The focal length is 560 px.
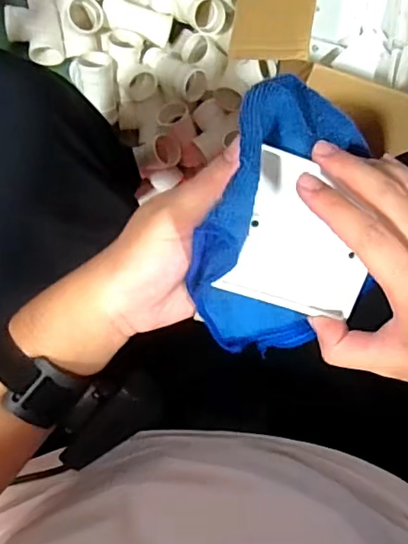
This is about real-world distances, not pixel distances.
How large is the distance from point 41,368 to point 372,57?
72.3 cm

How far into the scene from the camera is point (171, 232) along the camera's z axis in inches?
11.77

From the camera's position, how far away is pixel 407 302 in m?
0.26

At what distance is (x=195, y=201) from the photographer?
29.6 centimetres

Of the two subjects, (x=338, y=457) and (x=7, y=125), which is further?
(x=7, y=125)

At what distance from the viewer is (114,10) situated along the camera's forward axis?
92.4cm

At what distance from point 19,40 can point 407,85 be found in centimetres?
62.0

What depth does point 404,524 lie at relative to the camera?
16.69 inches

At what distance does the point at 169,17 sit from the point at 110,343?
2.525 feet

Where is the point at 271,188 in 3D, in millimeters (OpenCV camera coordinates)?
(38, -47, 308)

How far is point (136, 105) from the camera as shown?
981 mm

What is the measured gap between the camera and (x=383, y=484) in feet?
1.36

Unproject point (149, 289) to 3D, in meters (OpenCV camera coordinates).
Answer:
(-0.029, 0.010, 0.316)

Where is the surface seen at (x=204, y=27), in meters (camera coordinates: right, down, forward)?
(0.005, -0.398, 0.912)

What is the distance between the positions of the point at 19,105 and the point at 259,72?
527 mm

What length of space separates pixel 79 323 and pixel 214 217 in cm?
11.1

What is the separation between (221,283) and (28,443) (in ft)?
0.51

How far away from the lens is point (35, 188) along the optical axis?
0.44m

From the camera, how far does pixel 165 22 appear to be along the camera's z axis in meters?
0.95
